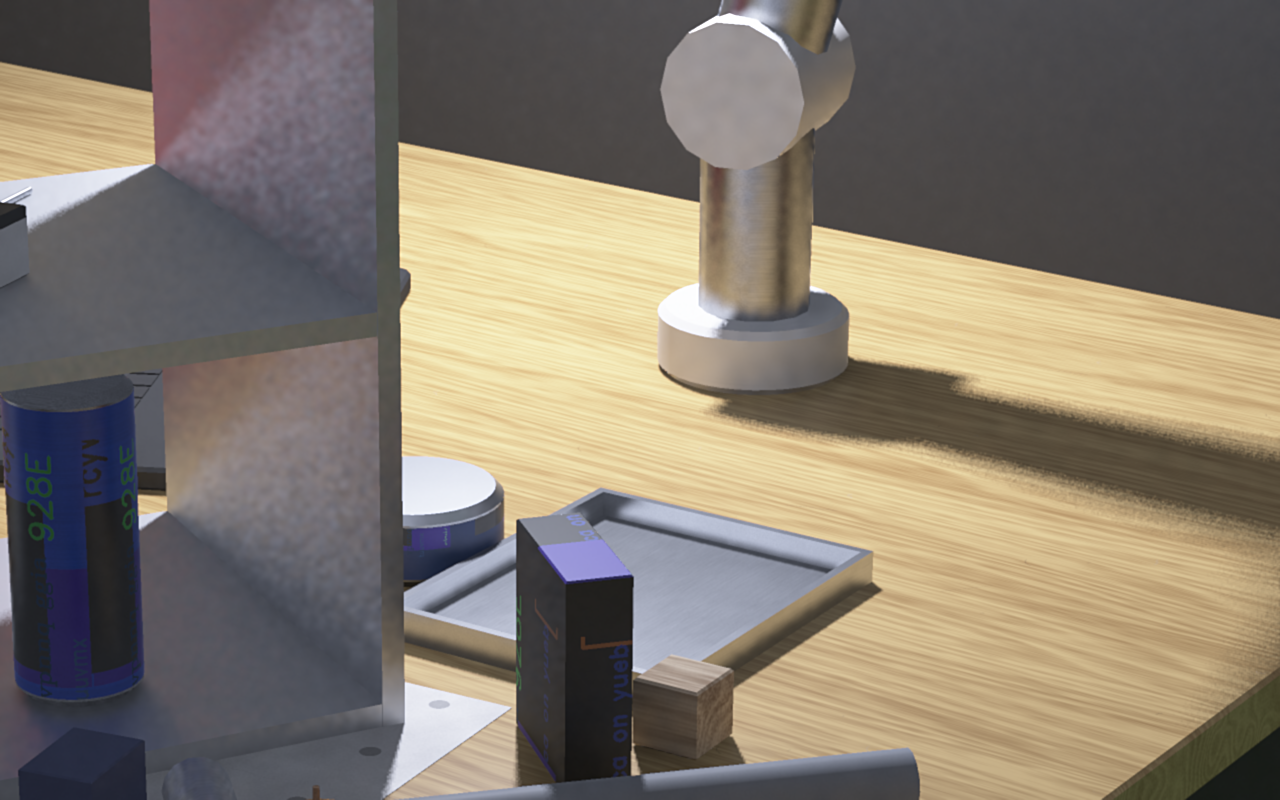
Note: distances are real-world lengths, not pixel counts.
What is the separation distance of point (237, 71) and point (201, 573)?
0.775 feet

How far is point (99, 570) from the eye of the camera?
1391mm

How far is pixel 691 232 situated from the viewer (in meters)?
2.112

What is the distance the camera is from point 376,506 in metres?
1.392

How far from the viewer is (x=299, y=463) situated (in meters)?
1.462

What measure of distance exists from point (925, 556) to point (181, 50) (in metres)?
0.414

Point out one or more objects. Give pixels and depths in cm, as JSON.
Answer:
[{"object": "can", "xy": [73, 540], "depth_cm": 138.3}, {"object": "block", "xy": [683, 707], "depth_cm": 138.9}]

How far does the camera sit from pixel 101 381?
138.6cm

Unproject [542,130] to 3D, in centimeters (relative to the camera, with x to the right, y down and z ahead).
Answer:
(-6.3, -17.4, 223.3)

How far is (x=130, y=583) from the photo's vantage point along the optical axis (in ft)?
4.613

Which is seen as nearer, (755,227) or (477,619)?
(477,619)

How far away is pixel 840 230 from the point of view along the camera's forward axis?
2.119 meters

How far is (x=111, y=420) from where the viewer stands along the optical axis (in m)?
1.376

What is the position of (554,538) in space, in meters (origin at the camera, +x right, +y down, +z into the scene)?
(-0.034, 0.055, 1.374)

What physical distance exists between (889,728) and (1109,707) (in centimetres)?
9.7

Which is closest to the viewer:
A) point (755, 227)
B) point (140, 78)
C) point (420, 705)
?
point (420, 705)

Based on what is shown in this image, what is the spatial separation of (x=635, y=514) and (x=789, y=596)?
11.4 centimetres

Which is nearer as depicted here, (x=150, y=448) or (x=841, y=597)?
(x=841, y=597)
